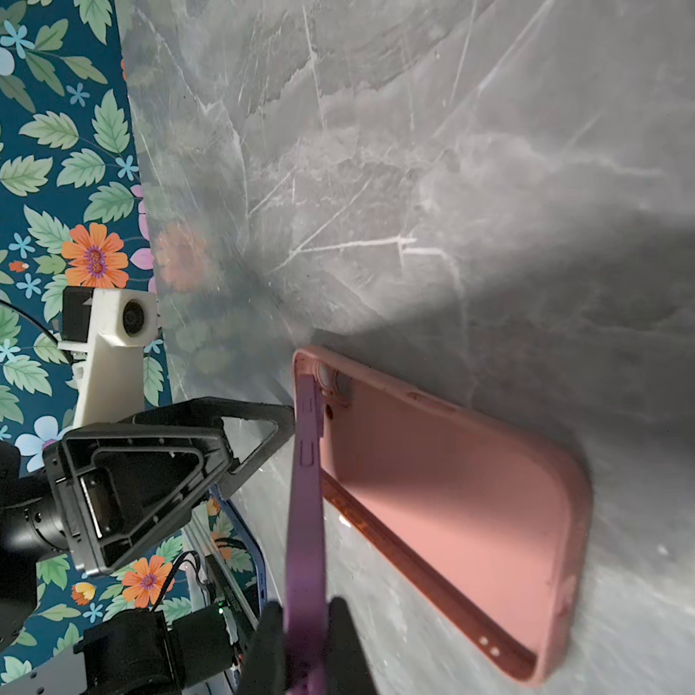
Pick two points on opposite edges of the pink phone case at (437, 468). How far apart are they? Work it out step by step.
Real span ≈ 14.1 cm
Opposite edges: (312, 346), (574, 601)
Span in the image = √((574 - 312)² + (601 - 346)²) = 366 px
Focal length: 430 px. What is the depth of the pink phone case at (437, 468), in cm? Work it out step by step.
Depth = focal length · real span / span in the image = 430 · 14.1 / 366 = 16.6 cm
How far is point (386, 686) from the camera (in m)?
0.224
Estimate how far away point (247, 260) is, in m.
0.298
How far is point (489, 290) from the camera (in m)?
0.130
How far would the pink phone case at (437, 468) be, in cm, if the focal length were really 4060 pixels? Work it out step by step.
Depth = focal length · real span / span in the image = 4060 · 14.1 / 366 = 156.4 cm
